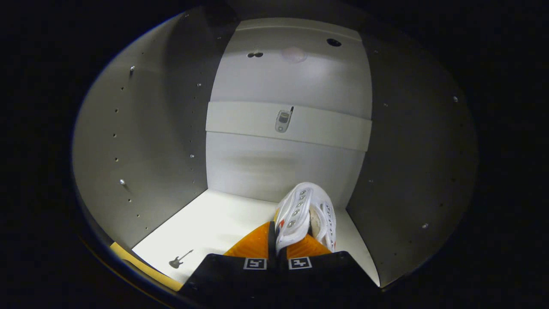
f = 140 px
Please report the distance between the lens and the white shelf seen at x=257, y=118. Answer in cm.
I'd estimate 26.4 cm.
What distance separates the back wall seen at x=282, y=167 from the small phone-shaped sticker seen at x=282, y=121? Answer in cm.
approx 10.7 cm
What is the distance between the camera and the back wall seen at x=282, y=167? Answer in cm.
It's 28.9 cm away.
